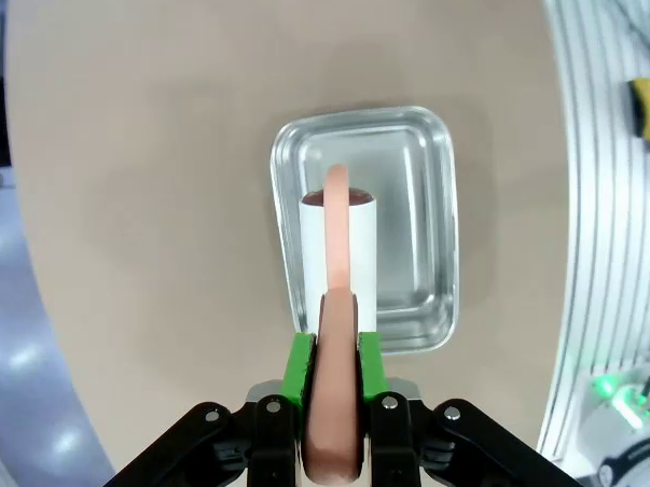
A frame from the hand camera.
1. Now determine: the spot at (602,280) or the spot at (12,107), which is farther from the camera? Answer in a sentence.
The spot at (602,280) lies farther out.
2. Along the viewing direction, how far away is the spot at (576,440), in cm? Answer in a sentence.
It's about 51.1 cm away.
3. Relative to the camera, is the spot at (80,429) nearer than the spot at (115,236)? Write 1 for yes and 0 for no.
0
